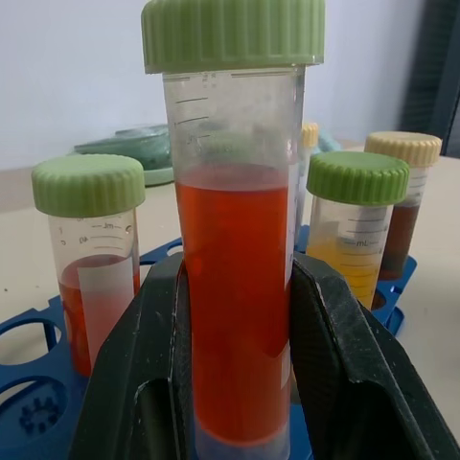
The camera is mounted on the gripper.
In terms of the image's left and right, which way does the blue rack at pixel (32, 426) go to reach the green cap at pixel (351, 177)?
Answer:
right
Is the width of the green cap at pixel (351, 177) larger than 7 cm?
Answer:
no
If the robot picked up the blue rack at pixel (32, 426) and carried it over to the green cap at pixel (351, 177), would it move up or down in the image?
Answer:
up
